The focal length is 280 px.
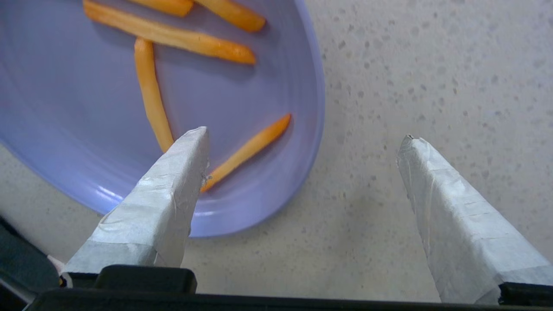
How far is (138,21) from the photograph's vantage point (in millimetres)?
128

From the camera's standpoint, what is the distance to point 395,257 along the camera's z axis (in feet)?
0.667

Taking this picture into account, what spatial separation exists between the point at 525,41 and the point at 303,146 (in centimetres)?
10.6

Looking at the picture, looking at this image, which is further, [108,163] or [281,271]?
[281,271]

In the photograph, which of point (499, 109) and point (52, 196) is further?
point (52, 196)

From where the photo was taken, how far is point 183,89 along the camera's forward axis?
148mm

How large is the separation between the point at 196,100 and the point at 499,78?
0.148 metres

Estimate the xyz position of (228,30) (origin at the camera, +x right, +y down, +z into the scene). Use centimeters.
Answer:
(-2.3, -5.9, 12.8)

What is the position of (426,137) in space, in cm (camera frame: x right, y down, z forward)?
(8.0, -1.0, 14.8)

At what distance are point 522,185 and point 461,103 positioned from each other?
65 mm

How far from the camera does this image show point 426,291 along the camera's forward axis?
218 mm

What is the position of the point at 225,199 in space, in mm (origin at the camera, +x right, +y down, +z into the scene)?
(-35, 29, 183)

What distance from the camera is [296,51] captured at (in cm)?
12.5

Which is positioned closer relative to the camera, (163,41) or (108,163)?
(163,41)

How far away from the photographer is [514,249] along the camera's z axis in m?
0.075

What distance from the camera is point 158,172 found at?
0.329 ft

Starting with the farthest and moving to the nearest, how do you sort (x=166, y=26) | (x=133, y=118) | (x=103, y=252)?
(x=133, y=118) → (x=166, y=26) → (x=103, y=252)

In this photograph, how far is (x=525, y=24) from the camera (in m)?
0.114

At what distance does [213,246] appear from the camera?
23.0cm

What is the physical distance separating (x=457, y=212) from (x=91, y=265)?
0.344 ft

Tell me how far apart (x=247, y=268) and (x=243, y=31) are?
19.3 centimetres

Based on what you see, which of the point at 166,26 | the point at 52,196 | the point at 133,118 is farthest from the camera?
the point at 52,196

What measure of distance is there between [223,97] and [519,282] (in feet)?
0.440
